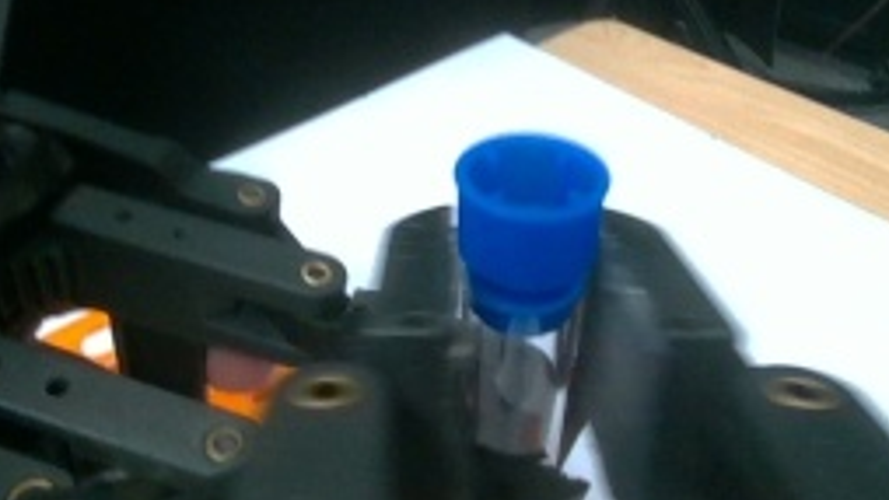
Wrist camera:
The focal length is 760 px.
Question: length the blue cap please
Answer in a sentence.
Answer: The actual length of the blue cap is close to 1.9 centimeters.

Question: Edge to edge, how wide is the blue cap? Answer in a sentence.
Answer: In reality, the blue cap is 1.2 centimeters wide.

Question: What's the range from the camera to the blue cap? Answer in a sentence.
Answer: From where the picture was taken, the blue cap is about 7.1 centimeters away.

